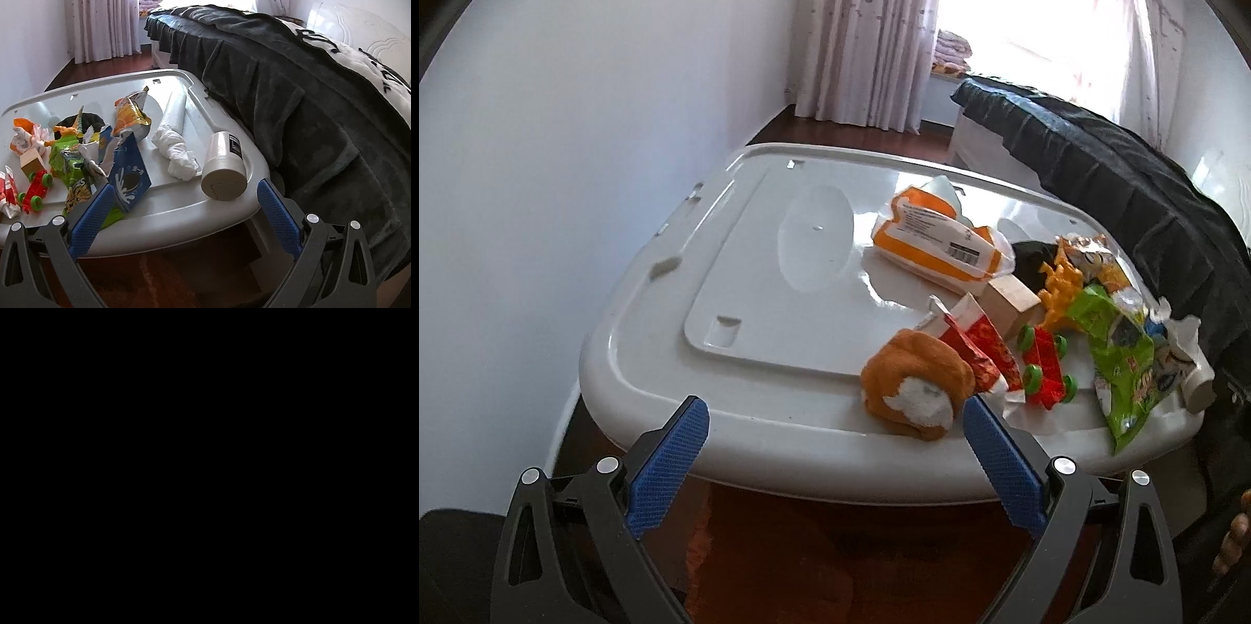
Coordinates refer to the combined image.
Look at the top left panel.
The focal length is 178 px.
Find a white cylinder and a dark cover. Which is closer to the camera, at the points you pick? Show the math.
White cylinder: pixel (223, 165), depth ≈ 17.2 cm
Dark cover: pixel (299, 95), depth ≈ 20.4 cm
Comparison: 17.2 < 20.4
Closer to the camera: white cylinder
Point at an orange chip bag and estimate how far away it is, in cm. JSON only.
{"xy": [129, 115], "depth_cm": 25.6}
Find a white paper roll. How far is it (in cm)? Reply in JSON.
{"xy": [174, 132], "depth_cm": 24.1}
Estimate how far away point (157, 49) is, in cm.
125.2
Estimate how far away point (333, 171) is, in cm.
14.9
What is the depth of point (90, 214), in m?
0.072
